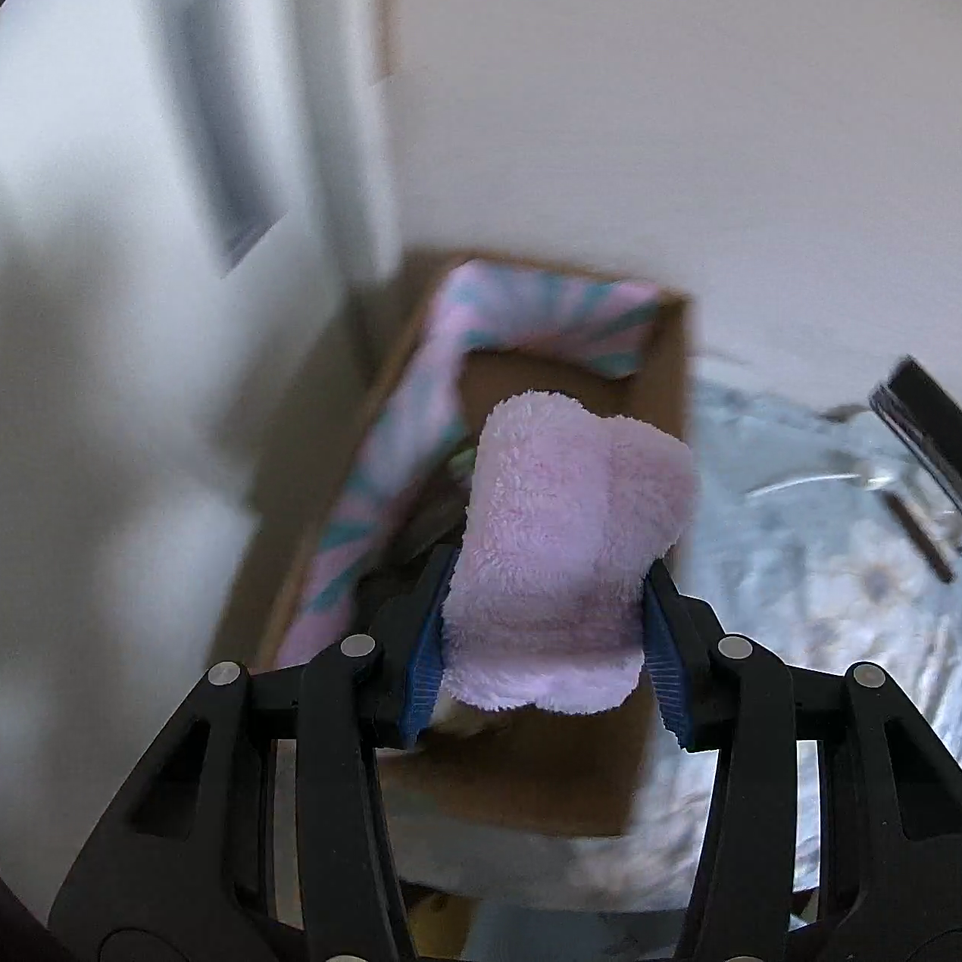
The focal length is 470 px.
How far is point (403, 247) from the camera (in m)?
0.296
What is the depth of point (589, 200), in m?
0.260
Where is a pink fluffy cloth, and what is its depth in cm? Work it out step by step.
Position in the image: (579, 498)
Edges: (463, 538), (642, 578)
Size in the image = √((642 − 463)² + (578 − 538)²) = 183 px
True size ≈ 4.3 cm
Distance from the camera = focal length × true size ÷ size in the image = 470 × 4.3 ÷ 183 = 11.0 cm
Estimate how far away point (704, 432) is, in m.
0.372
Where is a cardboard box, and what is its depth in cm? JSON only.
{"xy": [545, 765], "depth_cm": 23.3}
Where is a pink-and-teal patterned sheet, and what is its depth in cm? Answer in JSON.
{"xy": [591, 324], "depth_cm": 34.4}
